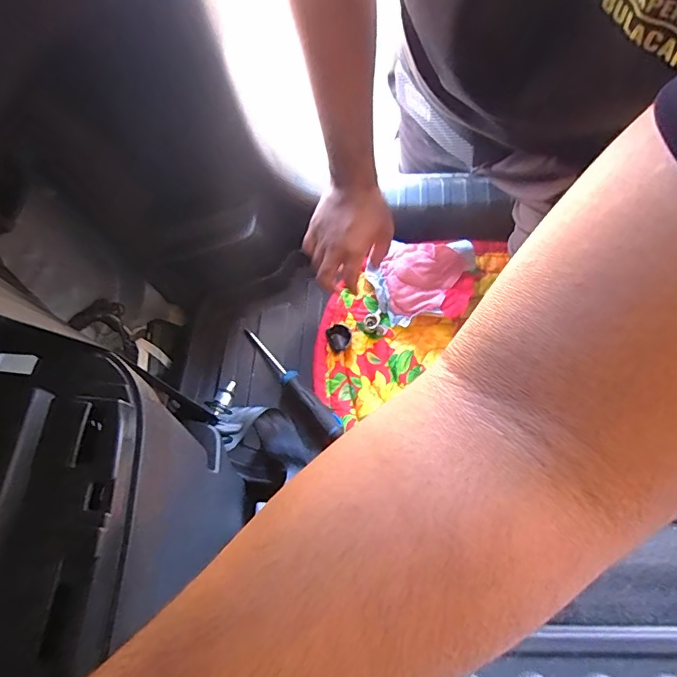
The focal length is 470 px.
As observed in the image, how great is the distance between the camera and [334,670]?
0.139m

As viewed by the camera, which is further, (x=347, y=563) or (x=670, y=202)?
(x=347, y=563)

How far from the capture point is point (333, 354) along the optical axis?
66.9 centimetres

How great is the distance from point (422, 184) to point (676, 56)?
511 mm

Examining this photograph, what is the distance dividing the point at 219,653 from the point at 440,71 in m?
0.380

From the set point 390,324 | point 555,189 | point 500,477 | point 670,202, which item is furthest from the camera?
point 390,324

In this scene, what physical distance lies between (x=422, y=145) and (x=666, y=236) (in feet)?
2.194

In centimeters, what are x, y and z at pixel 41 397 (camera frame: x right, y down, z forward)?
(-16.8, 3.3, 26.9)

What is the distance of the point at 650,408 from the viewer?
0.126m

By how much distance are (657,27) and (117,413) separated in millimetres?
313

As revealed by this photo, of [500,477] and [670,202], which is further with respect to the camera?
[500,477]

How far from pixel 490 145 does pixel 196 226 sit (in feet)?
1.160

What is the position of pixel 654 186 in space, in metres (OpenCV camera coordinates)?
(0.084, -0.040, 0.126)

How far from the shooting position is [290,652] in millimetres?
140

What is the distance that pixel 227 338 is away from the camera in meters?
0.687

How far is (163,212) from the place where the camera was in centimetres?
53.4

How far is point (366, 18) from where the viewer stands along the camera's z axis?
453 mm

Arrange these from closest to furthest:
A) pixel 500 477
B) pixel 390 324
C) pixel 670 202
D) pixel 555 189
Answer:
pixel 670 202, pixel 500 477, pixel 555 189, pixel 390 324

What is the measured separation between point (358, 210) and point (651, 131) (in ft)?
1.457

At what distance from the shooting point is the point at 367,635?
137mm

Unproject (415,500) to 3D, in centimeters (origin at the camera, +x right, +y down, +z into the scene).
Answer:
(2.4, 5.0, 14.6)

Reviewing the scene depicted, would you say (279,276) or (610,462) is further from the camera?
(279,276)

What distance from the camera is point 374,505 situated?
0.493ft
